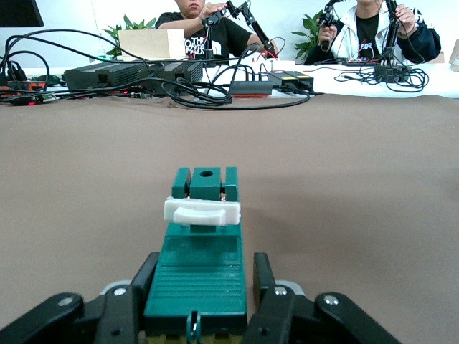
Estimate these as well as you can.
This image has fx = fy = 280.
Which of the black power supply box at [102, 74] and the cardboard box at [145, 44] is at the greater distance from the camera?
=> That would be the cardboard box.
